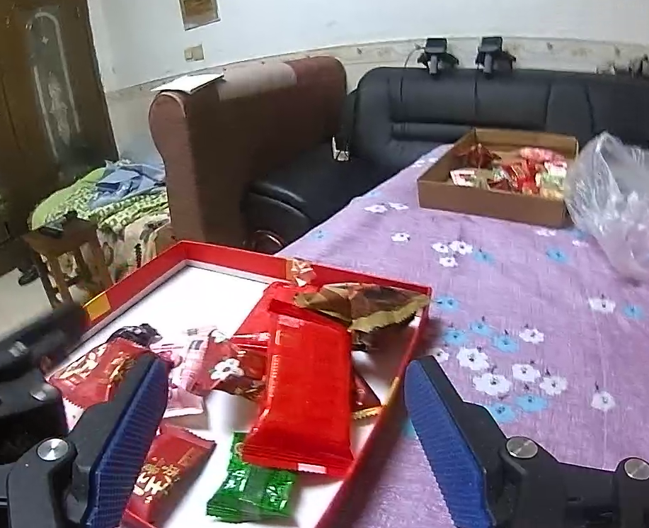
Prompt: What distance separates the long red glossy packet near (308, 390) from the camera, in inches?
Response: approximately 9.6 inches

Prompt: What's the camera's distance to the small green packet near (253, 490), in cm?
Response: approximately 20.0 centimetres

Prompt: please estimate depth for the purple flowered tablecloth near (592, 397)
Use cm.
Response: approximately 25.1 centimetres

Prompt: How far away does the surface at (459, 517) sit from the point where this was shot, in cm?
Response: approximately 7.4 centimetres

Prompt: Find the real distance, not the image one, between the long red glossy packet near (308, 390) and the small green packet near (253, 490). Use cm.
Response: approximately 6.7 centimetres

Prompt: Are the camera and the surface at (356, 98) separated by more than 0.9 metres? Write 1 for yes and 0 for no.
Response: 1

